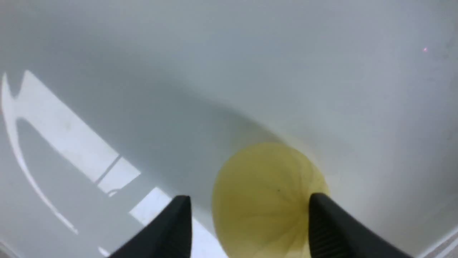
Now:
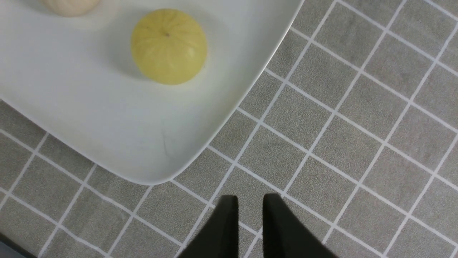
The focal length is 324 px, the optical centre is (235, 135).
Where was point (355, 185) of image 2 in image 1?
out of view
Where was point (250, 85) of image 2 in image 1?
out of view
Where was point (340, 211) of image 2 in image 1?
out of view
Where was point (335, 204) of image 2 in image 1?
out of view
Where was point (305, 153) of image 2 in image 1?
out of view
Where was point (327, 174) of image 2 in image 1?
out of view
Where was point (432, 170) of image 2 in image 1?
out of view
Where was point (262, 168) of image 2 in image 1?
out of view
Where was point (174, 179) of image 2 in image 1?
out of view
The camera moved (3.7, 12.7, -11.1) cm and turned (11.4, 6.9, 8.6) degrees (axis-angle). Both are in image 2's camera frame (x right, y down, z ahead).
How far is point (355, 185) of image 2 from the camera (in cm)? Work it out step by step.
Same point in image 1: out of view, so can't triangulate
Depth: about 27.2 cm
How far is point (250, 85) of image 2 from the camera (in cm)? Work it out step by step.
Same point in image 1: out of view, so can't triangulate
Depth: about 25.5 cm
